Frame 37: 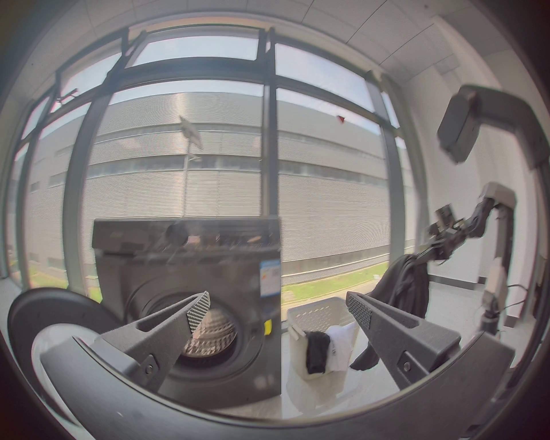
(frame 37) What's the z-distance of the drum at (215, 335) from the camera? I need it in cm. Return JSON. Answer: {"result_cm": 39.3}
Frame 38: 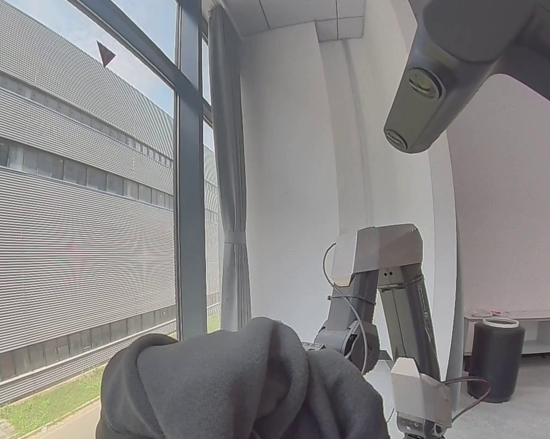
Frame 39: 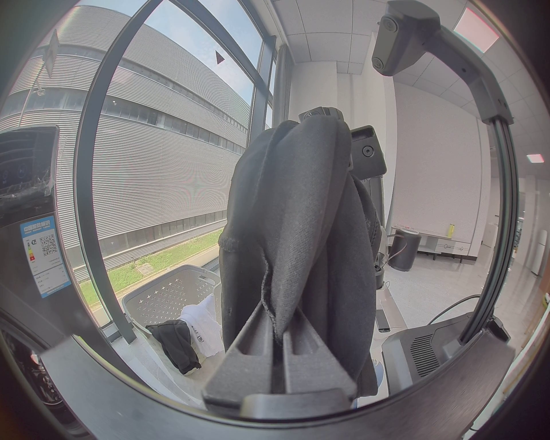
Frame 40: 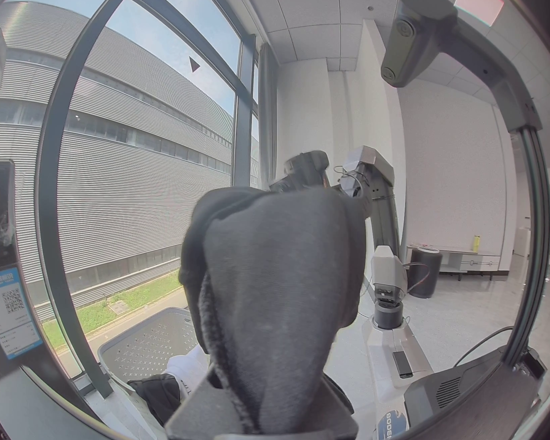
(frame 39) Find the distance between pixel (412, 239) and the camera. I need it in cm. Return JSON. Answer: {"result_cm": 142.3}
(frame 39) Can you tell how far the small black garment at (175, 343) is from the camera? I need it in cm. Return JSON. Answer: {"result_cm": 28.8}
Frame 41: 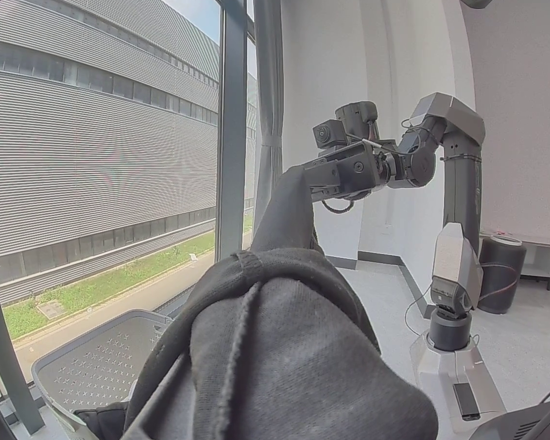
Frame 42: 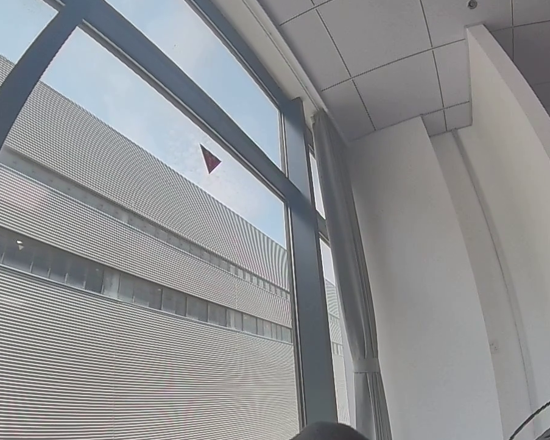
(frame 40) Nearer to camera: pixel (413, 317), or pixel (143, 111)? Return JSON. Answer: {"result": "pixel (143, 111)"}
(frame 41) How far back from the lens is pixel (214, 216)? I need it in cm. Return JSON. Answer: {"result_cm": 150.6}
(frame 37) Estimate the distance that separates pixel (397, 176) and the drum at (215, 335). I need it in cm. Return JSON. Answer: {"result_cm": 190.9}
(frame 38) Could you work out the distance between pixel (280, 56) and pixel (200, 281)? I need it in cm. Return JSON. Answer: {"result_cm": 193.7}
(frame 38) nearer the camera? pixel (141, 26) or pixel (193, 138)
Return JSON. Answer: {"result": "pixel (141, 26)"}
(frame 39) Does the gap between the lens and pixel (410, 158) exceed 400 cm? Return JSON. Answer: {"result": false}
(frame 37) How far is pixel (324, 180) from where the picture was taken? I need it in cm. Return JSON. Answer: {"result_cm": 109.0}
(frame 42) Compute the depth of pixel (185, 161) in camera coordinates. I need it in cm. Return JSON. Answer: {"result_cm": 119.1}
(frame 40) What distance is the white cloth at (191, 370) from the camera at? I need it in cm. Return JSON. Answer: {"result_cm": 34.0}
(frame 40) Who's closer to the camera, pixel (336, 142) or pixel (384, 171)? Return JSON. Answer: {"result": "pixel (384, 171)"}
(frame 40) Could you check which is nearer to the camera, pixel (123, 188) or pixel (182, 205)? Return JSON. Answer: {"result": "pixel (123, 188)"}
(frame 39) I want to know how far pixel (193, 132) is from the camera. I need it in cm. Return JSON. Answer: {"result_cm": 80.8}
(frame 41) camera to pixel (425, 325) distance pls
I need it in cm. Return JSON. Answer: {"result_cm": 140.6}
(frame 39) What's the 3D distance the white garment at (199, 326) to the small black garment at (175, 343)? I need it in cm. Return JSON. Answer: {"result_cm": 10.3}
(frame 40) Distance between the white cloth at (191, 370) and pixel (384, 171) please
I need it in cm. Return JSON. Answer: {"result_cm": 69.9}
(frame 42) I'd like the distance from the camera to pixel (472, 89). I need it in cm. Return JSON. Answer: {"result_cm": 223.1}
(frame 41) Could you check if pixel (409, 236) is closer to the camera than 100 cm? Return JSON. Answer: {"result": false}
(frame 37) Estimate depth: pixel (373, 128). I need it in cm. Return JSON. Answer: {"result_cm": 124.2}
